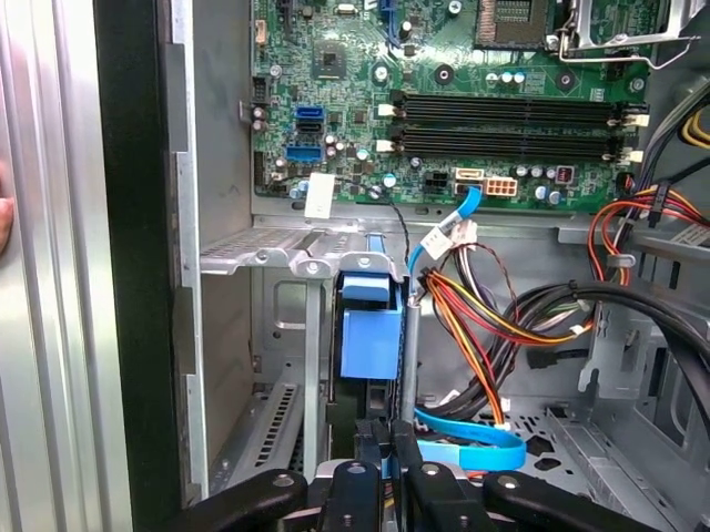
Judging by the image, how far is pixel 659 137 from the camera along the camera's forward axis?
0.268m

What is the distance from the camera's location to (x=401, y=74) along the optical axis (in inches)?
10.82

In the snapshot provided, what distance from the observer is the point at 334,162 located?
0.286m

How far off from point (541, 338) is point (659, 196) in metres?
0.107

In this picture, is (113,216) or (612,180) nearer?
(113,216)

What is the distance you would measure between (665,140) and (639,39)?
0.062 m

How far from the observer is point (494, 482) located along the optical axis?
0.105m

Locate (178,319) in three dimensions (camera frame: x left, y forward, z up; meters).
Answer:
(0.061, 0.150, -0.016)

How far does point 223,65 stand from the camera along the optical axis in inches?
9.29

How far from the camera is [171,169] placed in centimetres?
14.0

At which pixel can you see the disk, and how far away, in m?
[371,344], 0.162 m

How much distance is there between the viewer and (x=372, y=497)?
9.6cm

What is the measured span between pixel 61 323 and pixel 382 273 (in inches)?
11.83

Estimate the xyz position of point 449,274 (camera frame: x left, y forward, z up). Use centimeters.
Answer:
(-6.6, 30.5, -0.2)

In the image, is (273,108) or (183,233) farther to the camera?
(273,108)

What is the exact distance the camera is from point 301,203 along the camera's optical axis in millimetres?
300

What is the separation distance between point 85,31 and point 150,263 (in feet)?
0.813

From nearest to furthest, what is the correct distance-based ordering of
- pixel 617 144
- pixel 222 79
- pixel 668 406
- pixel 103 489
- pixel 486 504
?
pixel 486 504
pixel 222 79
pixel 617 144
pixel 668 406
pixel 103 489
